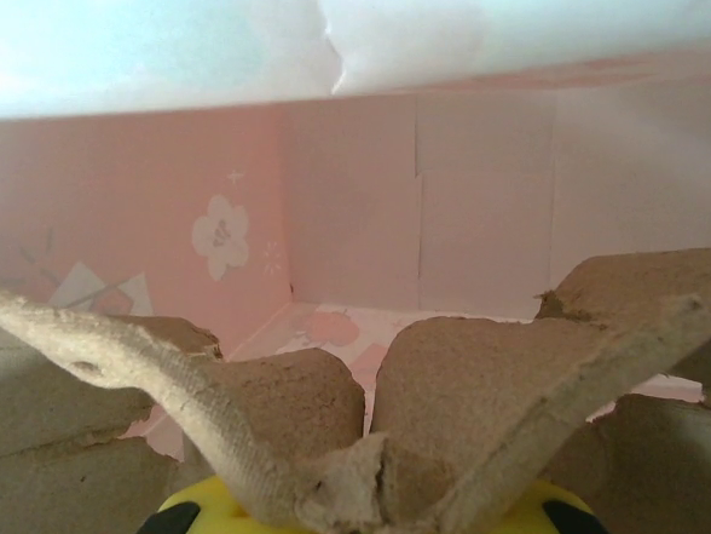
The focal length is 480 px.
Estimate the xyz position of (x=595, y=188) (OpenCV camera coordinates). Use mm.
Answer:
(107, -35, 210)

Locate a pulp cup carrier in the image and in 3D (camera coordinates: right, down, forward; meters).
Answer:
(440, 391), at (0.012, 0.017, 0.064)

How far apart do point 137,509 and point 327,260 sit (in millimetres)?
173

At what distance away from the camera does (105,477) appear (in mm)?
95

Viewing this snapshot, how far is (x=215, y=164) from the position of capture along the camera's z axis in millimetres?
206

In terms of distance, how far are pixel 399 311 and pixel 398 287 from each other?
1.4cm

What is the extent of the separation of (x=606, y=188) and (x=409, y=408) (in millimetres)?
186

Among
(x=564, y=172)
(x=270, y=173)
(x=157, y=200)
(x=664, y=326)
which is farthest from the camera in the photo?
(x=270, y=173)

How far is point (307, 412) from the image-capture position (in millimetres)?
66

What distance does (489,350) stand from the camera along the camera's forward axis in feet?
0.22

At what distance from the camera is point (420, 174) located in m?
0.23

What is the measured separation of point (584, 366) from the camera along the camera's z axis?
5.4cm

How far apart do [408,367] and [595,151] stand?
0.18 metres

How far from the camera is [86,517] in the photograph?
9.4cm

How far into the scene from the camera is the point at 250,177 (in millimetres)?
232

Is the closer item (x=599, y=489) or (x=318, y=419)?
(x=318, y=419)

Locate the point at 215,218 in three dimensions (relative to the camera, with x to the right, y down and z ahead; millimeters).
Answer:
(-61, -21, 208)
